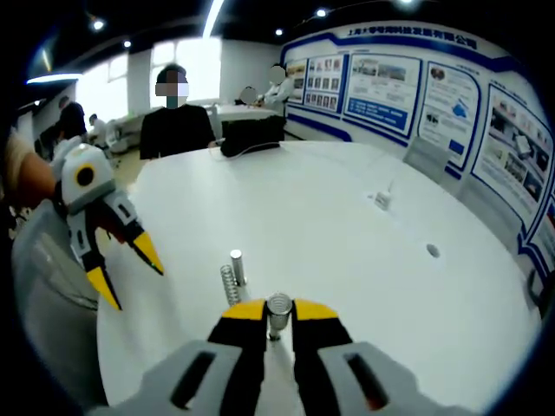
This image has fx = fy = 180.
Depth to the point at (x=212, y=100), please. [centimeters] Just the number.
347.4
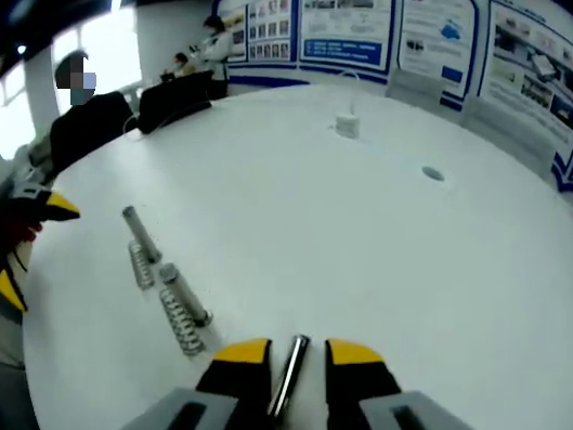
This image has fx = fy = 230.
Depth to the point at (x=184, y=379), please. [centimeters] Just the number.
10.6
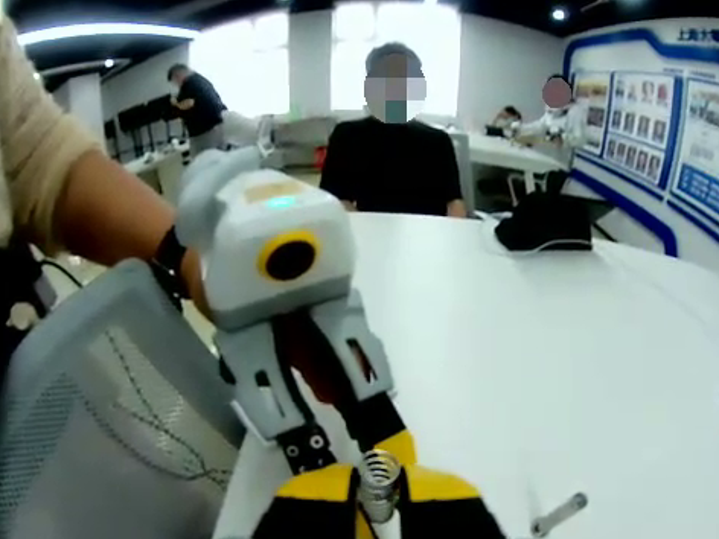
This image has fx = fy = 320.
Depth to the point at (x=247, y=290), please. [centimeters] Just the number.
13.6
